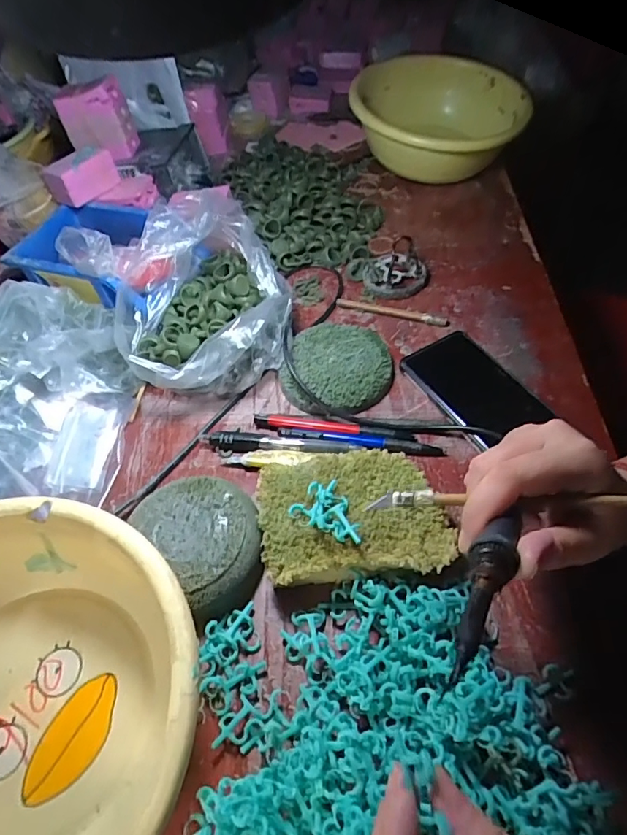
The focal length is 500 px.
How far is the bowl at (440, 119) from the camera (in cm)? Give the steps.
Endpoints: (350, 109), (532, 109)
Actual span: about 24.3 cm
Span in the image = 532 - 350 = 182 px
Distance from the camera = focal length * actual span / span in the image = 500 * 24.3 / 182 = 66.8 cm
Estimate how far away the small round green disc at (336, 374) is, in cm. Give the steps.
Endpoints: (279, 369), (394, 369)
Actual span: about 11.0 cm
Span in the image = 394 - 279 = 115 px
Distance from the camera = focal length * actual span / span in the image = 500 * 11.0 / 115 = 47.8 cm
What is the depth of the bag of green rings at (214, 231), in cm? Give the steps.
Endpoints: (203, 190), (203, 394)
Actual span: about 20.2 cm
Span in the image = 394 - 190 = 204 px
Distance from the camera = focal length * actual span / span in the image = 500 * 20.2 / 204 = 49.5 cm
